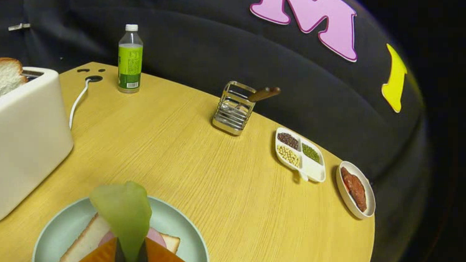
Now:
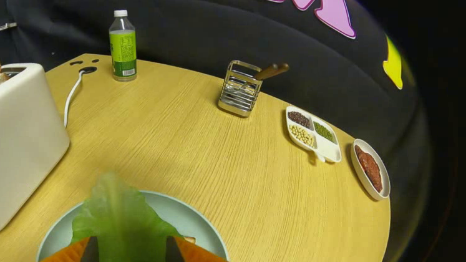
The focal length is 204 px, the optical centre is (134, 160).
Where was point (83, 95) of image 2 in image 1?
[88, 102]
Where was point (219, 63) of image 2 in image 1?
[218, 82]
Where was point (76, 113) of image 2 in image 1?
[81, 118]
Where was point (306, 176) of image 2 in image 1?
[289, 192]
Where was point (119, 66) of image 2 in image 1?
[124, 78]
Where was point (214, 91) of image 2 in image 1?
[210, 109]
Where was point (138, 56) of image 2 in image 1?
[143, 70]
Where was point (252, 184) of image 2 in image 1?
[236, 196]
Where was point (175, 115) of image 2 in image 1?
[172, 129]
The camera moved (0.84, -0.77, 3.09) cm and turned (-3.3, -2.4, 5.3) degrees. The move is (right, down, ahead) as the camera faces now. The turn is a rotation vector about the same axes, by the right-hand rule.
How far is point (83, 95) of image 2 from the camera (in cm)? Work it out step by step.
In image 1: (88, 102)
Lens distortion: too large to triangulate
Estimated depth ≈ 44.9 cm
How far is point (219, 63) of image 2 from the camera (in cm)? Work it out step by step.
In image 1: (218, 82)
Lens distortion: too large to triangulate
Estimated depth ≈ 50.1 cm
